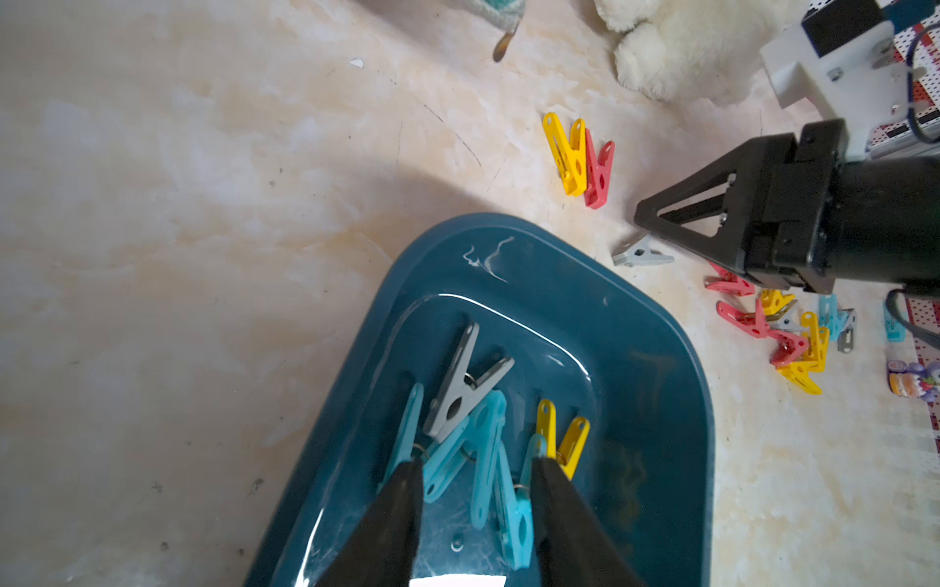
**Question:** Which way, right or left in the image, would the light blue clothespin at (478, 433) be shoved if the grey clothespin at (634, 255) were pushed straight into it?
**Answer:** Left.

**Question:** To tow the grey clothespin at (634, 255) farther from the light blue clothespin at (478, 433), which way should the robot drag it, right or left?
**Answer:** Right.

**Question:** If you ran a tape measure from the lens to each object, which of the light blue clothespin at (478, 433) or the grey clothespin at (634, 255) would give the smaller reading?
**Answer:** The light blue clothespin.

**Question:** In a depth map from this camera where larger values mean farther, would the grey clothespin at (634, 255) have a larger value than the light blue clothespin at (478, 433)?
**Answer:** Yes.

